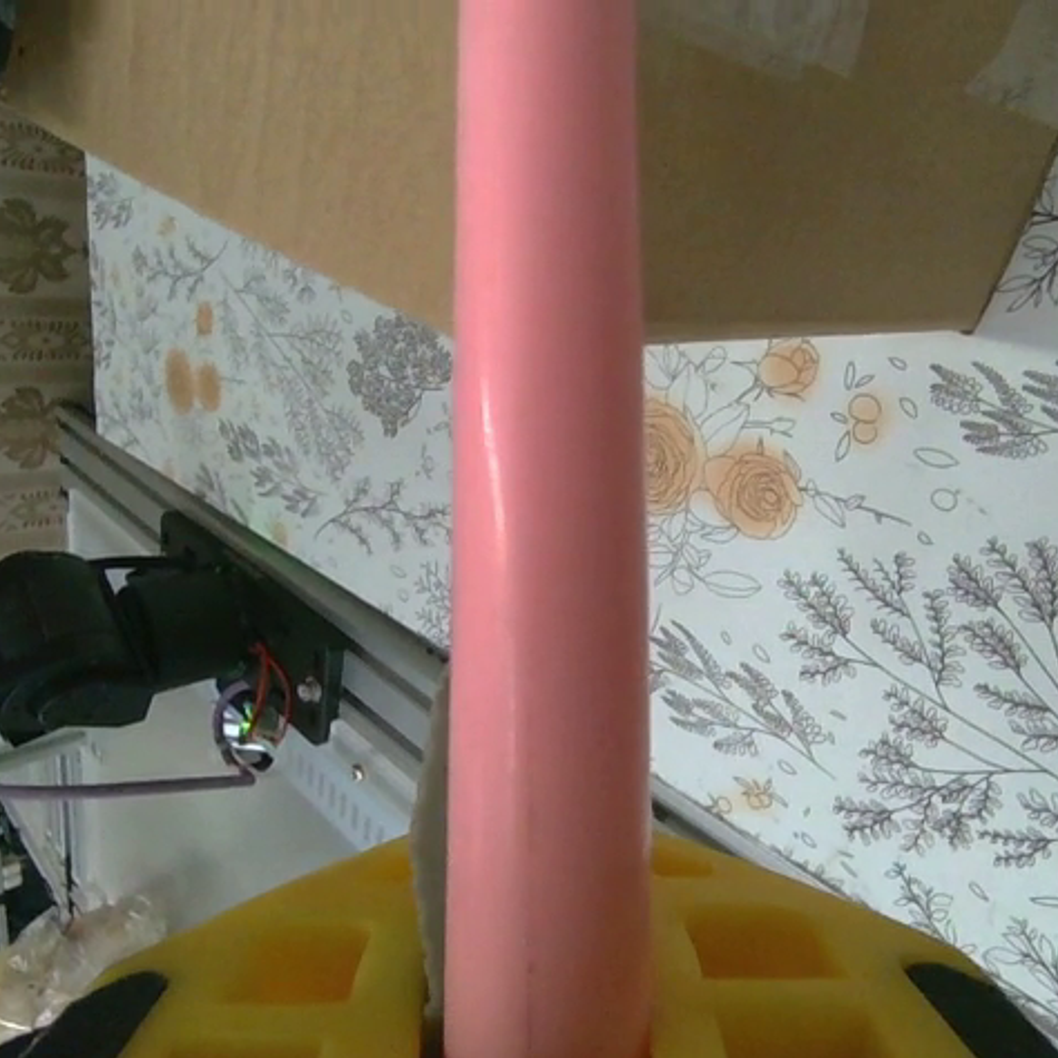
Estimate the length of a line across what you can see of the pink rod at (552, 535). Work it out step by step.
Actual size ≈ 1.1 cm
Edge pixels: (456, 535), (643, 535)
Size in pixels = 643 - 456 = 187 px
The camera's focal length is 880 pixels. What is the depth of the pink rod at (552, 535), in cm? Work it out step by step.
Distance = focal length * actual size / size in pixels = 880 * 1.1 / 187 = 5.2 cm
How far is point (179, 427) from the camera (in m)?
0.550
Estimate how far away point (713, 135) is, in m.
0.109
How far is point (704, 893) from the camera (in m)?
0.074
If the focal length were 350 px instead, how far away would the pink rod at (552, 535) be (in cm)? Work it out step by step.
Distance = focal length * actual size / size in pixels = 350 * 1.1 / 187 = 2.1 cm
